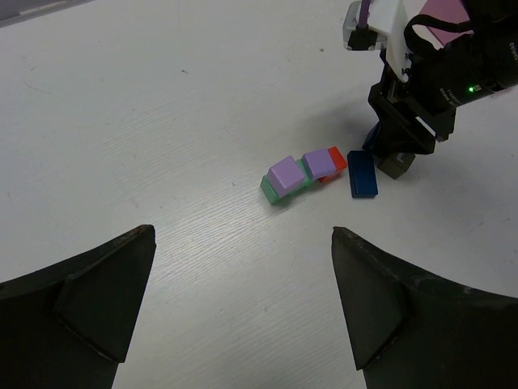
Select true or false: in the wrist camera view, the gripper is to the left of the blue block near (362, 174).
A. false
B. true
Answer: B. true
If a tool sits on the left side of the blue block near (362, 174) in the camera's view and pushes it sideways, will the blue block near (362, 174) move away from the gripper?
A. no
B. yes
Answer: B. yes
